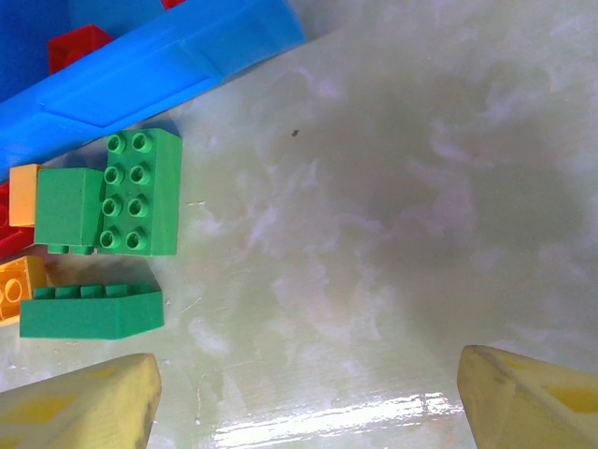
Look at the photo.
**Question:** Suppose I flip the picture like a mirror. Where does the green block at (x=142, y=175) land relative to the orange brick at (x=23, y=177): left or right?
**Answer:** Left

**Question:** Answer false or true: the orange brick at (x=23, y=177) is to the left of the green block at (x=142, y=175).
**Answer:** True

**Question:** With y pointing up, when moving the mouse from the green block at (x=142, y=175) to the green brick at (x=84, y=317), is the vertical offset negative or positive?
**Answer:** Negative

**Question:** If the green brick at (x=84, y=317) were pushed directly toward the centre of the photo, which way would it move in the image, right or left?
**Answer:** Right

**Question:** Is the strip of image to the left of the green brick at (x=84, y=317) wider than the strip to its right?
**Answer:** No

